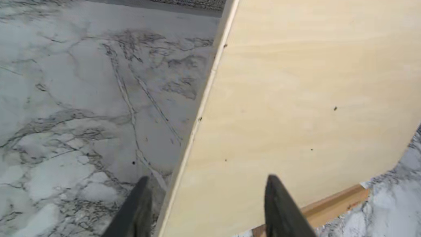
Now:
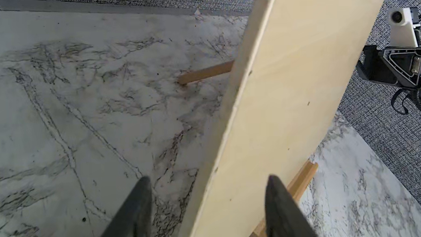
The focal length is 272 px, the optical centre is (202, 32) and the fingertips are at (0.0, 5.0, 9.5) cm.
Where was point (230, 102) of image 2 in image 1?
[210, 67]
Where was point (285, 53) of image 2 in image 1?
[275, 40]
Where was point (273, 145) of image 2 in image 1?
[278, 131]
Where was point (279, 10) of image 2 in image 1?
[252, 0]
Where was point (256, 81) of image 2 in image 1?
[236, 56]
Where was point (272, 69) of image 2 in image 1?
[258, 51]
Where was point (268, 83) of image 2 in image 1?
[256, 63]
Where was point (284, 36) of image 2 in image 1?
[269, 24]
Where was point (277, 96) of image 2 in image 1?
[275, 81]
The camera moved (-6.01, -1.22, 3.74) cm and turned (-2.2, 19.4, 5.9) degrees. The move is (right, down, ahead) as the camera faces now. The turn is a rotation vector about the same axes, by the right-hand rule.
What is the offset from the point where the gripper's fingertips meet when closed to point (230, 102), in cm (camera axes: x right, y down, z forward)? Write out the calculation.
Match in image 1: (210, 67)
Lens distortion: small
With the camera's turn undone = (210, 67) rotated by (2.2, -19.4, -5.9) degrees = (119, 62)
Parallax in x = 119 - 230 = -111 px
Pixels from centre = 119 - 202 = -83 px
Depth = (focal length × move right - pixels from centre × move ahead) / parallax = (272 × (-6.01) - (-83) × 3.74) / (-111) = (-1634.72 - (-310.42)) / (-111) = -1324.3 / (-111) = 11.9 cm
Right of the camera ≈ 1.2 cm
Down from the camera ≈ 2.9 cm
Offset = (right, down, depth) - fingertips = (1.2, 2.9, 11.9) - (0.0, 5.0, 9.5) = (1.2, -2.1, 2.4) cm
If I closed now, would that point be between the fingertips? no
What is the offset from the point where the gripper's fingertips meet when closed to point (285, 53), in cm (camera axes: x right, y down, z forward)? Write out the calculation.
Match in image 1: (275, 40)
Lens distortion: small
With the camera's turn undone = (275, 40) rotated by (2.2, -19.4, -5.9) degrees = (181, 27)
Parallax in x = 181 - 285 = -104 px
Pixels from centre = 181 - 202 = -21 px
Depth = (focal length × move right - pixels from centre × move ahead) / parallax = (272 × (-6.01) - (-21) × 3.74) / (-104) = (-1634.72 - (-78.54)) / (-104) = -1556.18 / (-104) = 15.0 cm
Right of the camera = (x - centre x) × depth / focal length = (285 - 202) × 15.0 / 272 = 4.6 cm
Down from the camera = (y - centre y) × depth / focal length = (53 - 32) × 15.0 / 272 = 1.2 cm
Offset = (right, down, depth) - fingertips = (4.6, 1.2, 15.0) - (0.0, 5.0, 9.5) = (4.6, -3.8, 5.5) cm
If I closed now, would that point be between the fingertips? no
